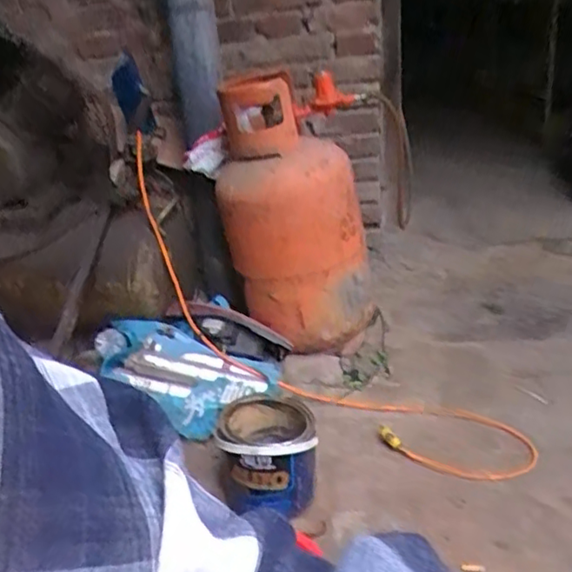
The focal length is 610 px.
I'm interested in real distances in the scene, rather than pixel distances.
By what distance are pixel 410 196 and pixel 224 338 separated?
75.2cm

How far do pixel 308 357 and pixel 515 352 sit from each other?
18.61 inches

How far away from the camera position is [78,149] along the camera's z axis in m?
1.315

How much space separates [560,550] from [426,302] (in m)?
0.786

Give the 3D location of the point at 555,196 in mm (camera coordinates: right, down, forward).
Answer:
(790, -262, 1792)

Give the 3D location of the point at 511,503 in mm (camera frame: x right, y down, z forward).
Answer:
(374, 361, 1011)

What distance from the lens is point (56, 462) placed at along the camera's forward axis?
0.728 ft

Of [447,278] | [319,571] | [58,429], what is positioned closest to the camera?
[58,429]

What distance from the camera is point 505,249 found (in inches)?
68.71

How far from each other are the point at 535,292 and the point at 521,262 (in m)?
0.093

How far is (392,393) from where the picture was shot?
4.252ft

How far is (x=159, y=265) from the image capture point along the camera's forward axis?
51.10 inches

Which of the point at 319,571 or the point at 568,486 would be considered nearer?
the point at 319,571

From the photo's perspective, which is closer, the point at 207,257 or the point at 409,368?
the point at 409,368

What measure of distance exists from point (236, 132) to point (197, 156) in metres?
0.134

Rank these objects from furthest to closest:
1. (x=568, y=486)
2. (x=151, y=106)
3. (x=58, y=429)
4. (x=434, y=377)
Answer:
(x=151, y=106), (x=434, y=377), (x=568, y=486), (x=58, y=429)

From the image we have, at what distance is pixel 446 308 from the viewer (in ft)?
5.180

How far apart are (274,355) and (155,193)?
0.448m

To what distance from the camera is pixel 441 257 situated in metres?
1.729

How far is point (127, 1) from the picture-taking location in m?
1.407

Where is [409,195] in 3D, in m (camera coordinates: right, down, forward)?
(0.347, -0.254, 1.709)

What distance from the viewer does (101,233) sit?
1316mm

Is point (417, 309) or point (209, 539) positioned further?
point (417, 309)
